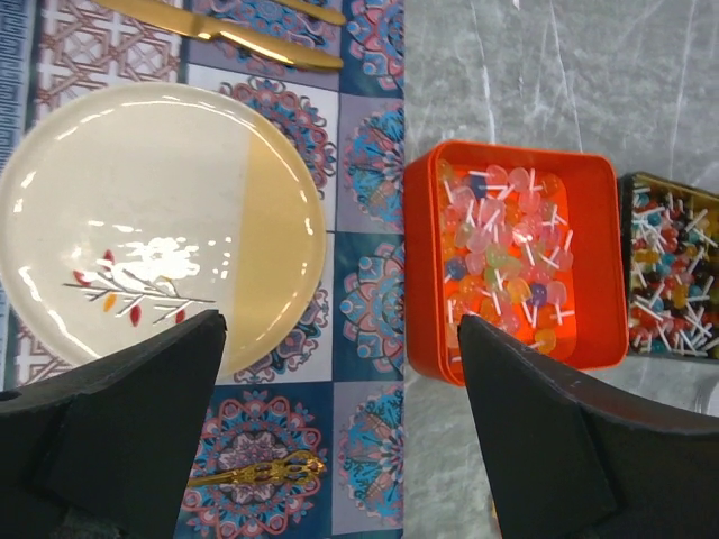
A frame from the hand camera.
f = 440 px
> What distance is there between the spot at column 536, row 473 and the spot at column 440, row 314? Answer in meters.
0.234 meters.
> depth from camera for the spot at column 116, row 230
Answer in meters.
0.289 meters.
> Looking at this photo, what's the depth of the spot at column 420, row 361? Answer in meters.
0.345 meters.
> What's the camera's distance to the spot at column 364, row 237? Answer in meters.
0.355 meters.
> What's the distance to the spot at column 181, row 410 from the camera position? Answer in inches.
4.5 inches.
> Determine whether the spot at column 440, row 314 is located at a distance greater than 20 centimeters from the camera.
Yes.
